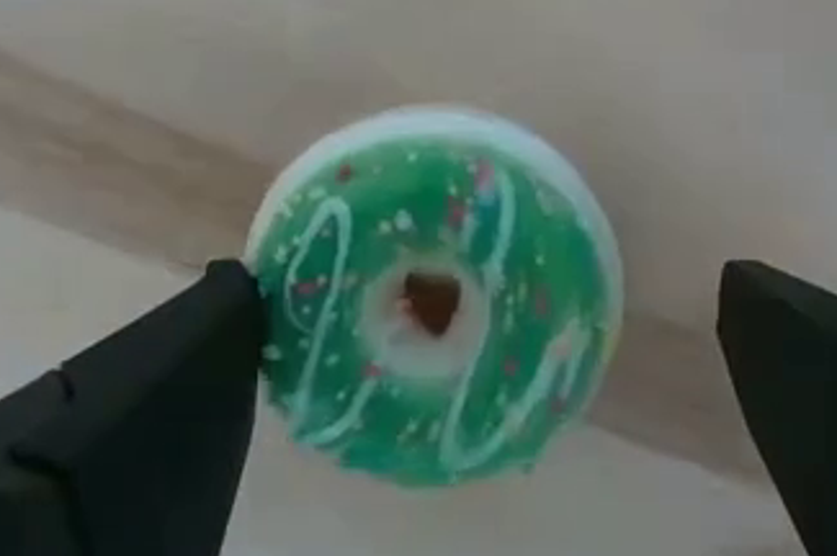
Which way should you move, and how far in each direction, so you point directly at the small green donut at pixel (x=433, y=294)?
0.008m to the left; 0.003m up
